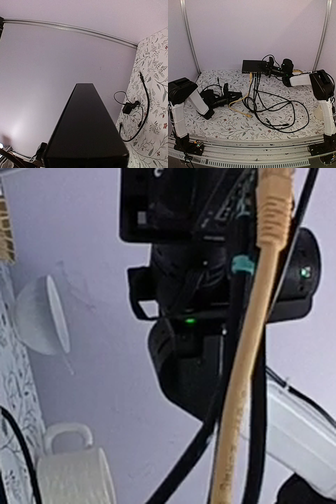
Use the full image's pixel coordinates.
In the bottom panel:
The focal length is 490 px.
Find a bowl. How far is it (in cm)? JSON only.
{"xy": [49, 310], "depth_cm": 65.9}
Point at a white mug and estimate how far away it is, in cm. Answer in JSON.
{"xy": [78, 483], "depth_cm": 59.1}
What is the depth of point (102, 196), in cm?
80.4
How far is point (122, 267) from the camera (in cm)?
80.2
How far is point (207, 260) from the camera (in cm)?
29.2
